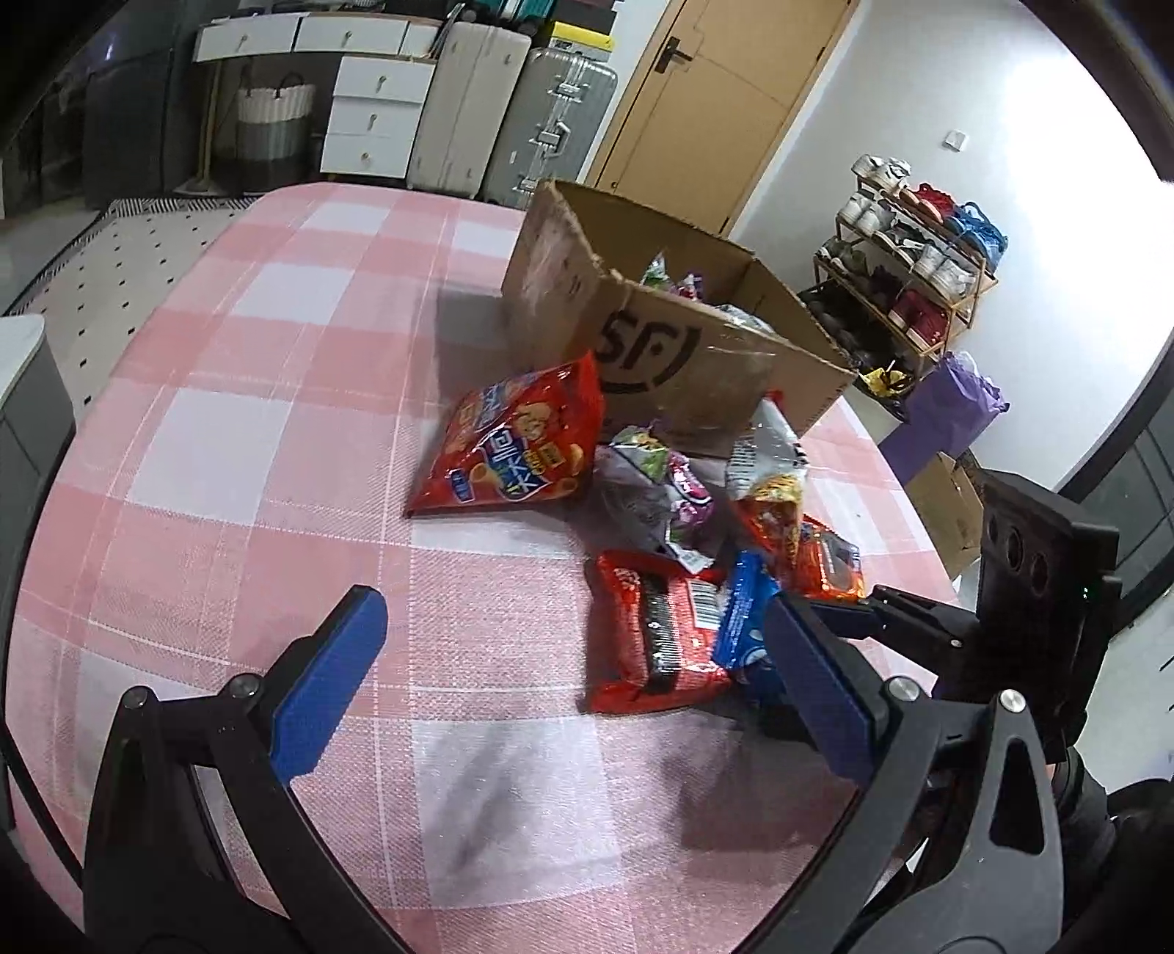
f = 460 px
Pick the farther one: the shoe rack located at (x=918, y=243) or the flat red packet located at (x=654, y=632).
shoe rack
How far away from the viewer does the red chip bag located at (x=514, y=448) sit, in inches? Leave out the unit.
9.0
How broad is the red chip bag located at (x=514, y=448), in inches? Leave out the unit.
2.8
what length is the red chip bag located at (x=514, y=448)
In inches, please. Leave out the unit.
4.0
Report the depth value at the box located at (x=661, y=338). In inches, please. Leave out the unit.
10.4
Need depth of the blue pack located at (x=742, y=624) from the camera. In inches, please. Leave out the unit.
8.9
